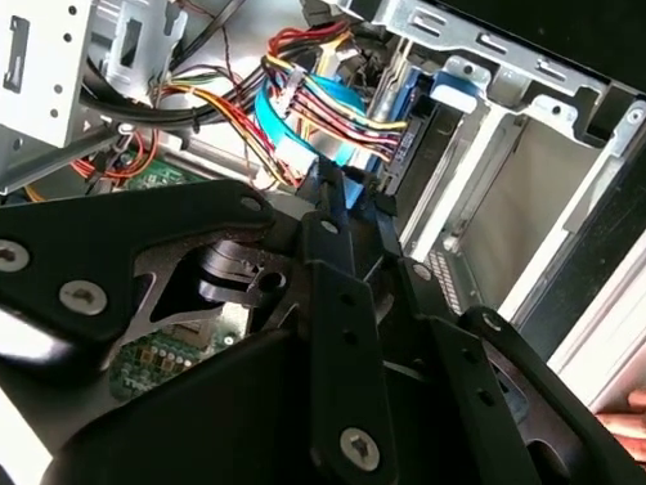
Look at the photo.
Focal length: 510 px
Which one is closer to the lens, the point at x=508, y=389 or the point at x=583, y=366, in this image?
Answer:
the point at x=508, y=389
Check: the point at x=523, y=36 nearer than 15 inches to camera? Reply YES or NO.
Answer:
YES
Find which of the point at x=8, y=279 and the point at x=480, y=212 lies farther from the camera.
Answer:
the point at x=480, y=212
If you measured straight from the point at x=523, y=36 to the point at x=8, y=279 with a ruler, what would you get in inches?
Answer:
6.4 inches
Compute the depth of the point at x=368, y=368 in camera coordinates. I need it in inches.
Answer:
3.1 inches
For this image, determine the depth of the point at x=333, y=423. I need it in inches.
Answer:
2.6 inches
How far does the point at x=583, y=366 sit from the point at x=480, y=212 in inches?
Answer:
6.7 inches
